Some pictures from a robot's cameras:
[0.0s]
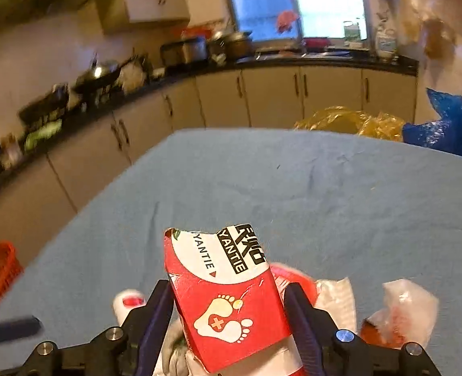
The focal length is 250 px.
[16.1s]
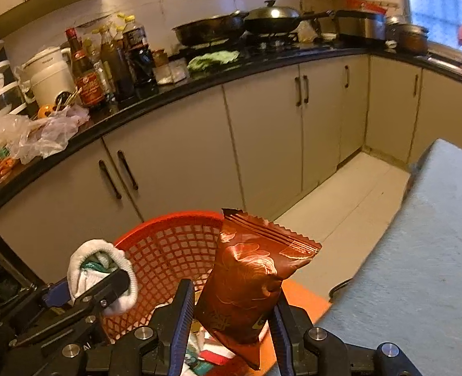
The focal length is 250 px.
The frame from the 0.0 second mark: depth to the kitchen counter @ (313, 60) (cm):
124.3
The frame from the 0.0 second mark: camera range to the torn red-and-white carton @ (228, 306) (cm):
9.6
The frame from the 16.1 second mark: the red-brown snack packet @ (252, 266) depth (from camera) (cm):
9.1
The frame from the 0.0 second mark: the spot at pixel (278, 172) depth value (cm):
35.1
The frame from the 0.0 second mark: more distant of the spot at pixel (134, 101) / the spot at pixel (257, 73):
spot at pixel (257, 73)
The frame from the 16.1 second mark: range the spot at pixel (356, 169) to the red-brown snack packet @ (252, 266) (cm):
163.2
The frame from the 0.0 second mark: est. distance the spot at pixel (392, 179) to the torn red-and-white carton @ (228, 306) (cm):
31.5
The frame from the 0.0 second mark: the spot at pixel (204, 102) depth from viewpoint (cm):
168.4
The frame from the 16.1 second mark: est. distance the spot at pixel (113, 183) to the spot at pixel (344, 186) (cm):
125.9
